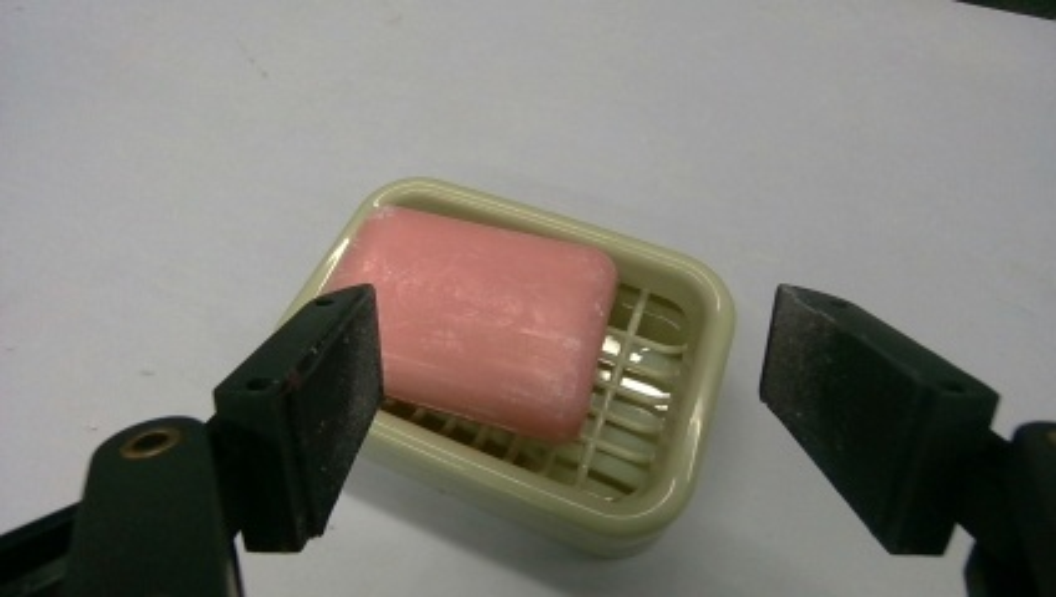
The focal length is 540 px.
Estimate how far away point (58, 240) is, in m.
0.21
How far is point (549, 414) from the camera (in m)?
0.13
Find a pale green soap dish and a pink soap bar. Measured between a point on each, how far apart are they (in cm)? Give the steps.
Pale green soap dish: at (678, 411), depth ~ 14.2 cm
Pink soap bar: at (481, 319), depth ~ 13.9 cm
Offset across the image ~ 5.7 cm
Depth offset = 14.2 - 13.9 = 0.3 cm
Distance = sqrt(offset across the image**2 + depth offset**2) = sqrt(5.7**2 + 0.3**2) = 5.7 cm
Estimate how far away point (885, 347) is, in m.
0.07
